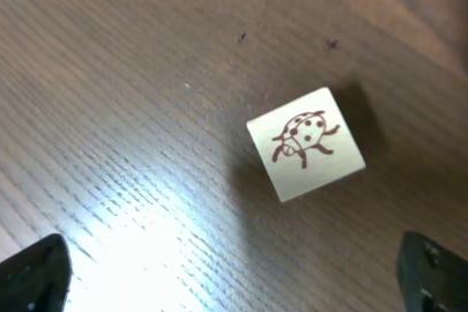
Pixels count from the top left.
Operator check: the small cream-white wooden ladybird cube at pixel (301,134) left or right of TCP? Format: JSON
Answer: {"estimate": "right"}
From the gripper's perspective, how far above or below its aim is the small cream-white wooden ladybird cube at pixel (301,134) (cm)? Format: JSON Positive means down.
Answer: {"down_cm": -1.7}
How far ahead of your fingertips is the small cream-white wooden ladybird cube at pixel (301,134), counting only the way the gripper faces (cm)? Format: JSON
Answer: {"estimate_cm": 4.3}
